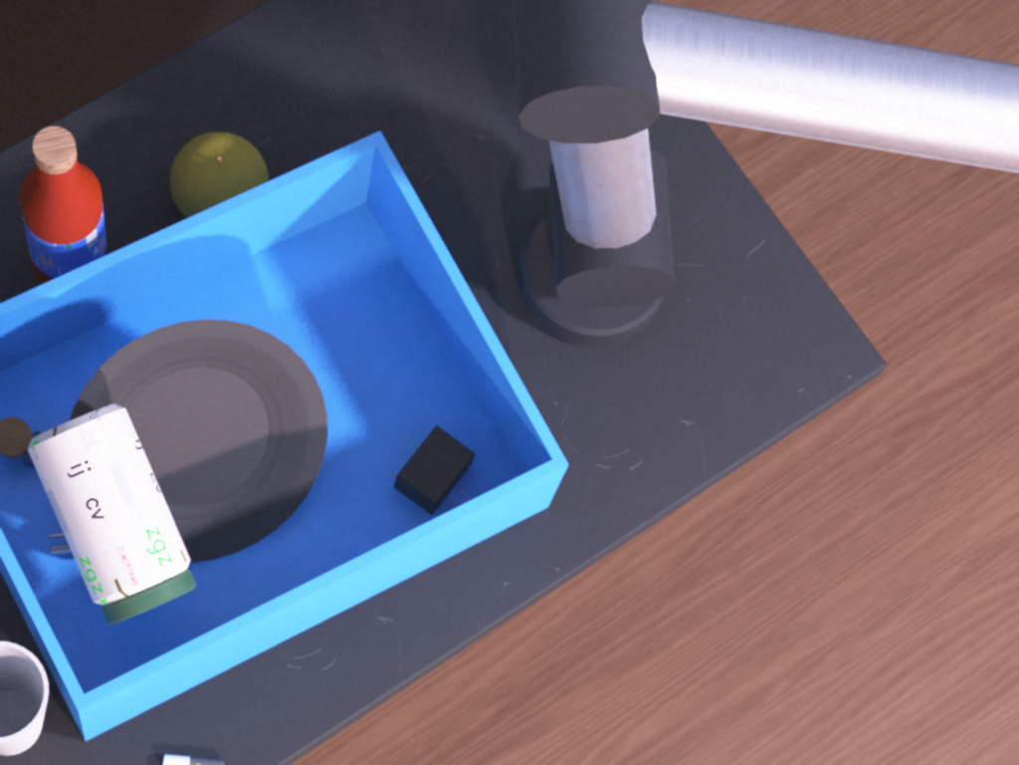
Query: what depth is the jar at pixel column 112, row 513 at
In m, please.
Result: That's 1.80 meters.
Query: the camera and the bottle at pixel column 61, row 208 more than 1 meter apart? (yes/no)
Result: Yes.
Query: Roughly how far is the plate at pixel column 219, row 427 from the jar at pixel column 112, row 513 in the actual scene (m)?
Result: The distance is about 0.15 meters.
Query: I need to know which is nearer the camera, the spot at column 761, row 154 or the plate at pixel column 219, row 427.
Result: Should be the plate at pixel column 219, row 427.
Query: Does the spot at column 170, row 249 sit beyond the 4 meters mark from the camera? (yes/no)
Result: No.
